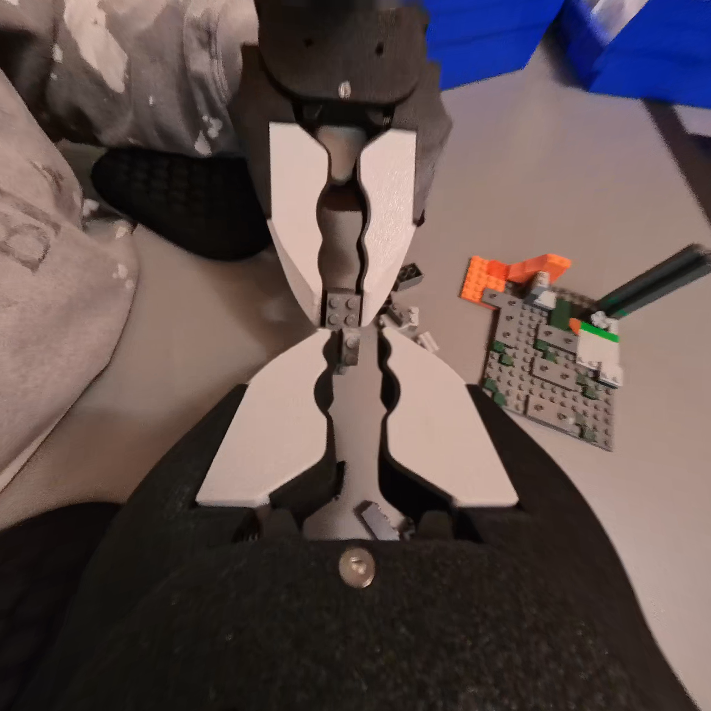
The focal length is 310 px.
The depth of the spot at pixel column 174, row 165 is 25.6 centimetres.
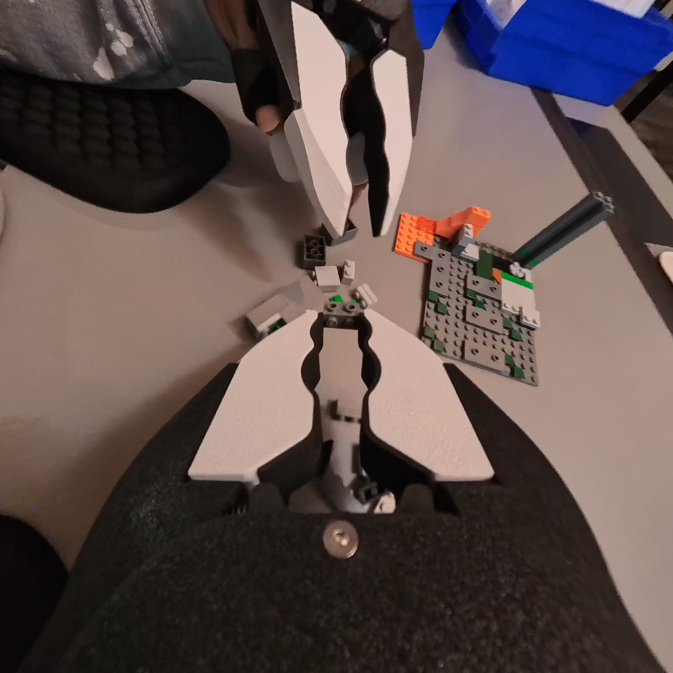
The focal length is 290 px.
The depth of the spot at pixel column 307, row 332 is 11.1 centimetres.
